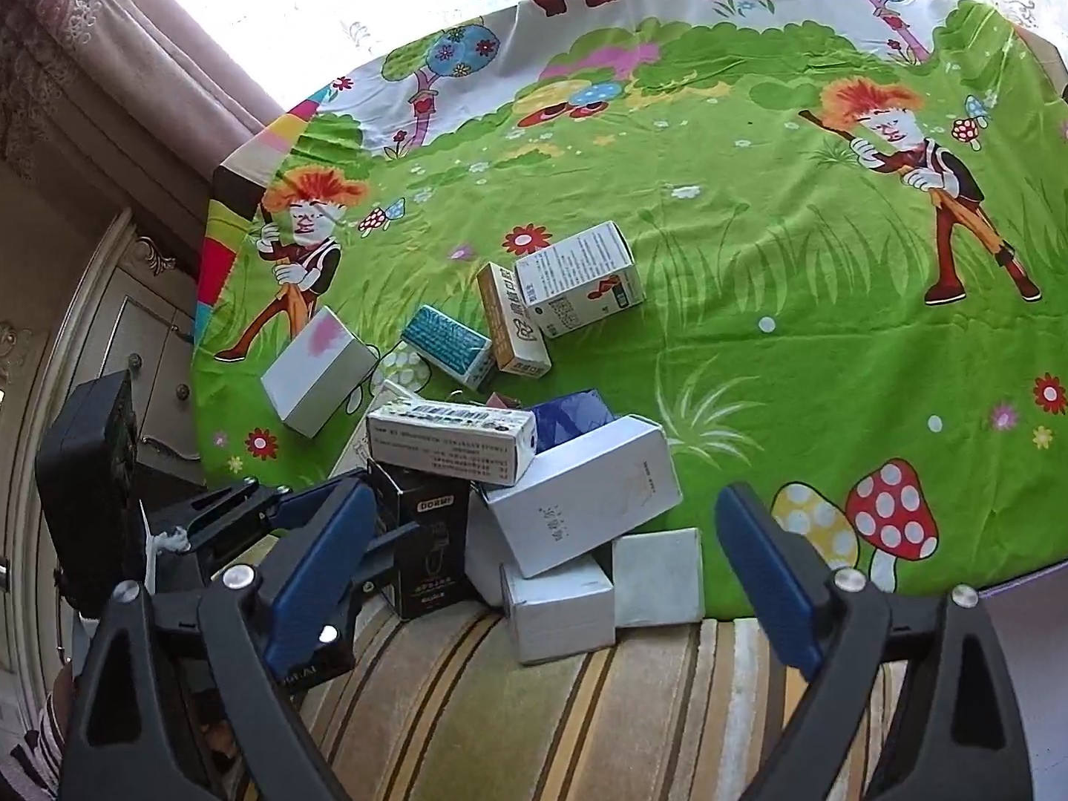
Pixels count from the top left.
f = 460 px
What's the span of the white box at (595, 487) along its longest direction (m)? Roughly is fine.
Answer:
0.08
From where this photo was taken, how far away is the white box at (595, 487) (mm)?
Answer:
191
